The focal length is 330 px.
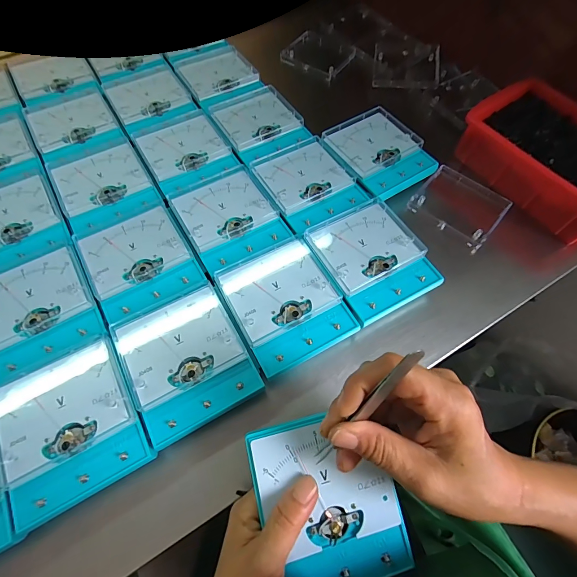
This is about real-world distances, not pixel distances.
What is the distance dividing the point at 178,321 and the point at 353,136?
30.8 cm

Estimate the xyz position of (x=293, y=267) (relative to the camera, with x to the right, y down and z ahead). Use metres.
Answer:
(0.005, -0.021, 0.333)

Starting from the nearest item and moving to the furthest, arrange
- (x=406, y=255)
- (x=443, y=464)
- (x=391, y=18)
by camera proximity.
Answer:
(x=443, y=464)
(x=406, y=255)
(x=391, y=18)

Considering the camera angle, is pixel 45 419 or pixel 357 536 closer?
pixel 357 536

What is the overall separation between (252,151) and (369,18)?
406mm

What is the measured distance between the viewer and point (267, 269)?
333 millimetres

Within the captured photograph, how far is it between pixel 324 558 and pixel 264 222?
0.966ft

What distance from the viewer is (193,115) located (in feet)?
1.433

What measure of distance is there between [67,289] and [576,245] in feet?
1.795

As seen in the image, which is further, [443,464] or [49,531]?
[49,531]

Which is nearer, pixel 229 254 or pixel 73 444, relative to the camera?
pixel 73 444

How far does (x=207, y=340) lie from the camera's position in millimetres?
299

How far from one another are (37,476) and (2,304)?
16.0 cm

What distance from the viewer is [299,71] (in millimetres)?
543

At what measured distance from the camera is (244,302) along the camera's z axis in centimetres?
31.4

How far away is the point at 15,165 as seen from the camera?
15.55 inches

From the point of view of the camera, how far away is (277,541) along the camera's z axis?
203 millimetres

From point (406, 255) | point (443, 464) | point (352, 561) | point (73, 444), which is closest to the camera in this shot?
point (443, 464)

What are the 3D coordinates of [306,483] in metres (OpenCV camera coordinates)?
(0.012, 0.131, 0.225)

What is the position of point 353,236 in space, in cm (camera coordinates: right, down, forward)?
(6.9, -5.5, 35.2)

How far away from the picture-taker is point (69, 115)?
42.7 cm

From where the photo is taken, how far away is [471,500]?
179 mm

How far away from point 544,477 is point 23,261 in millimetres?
470
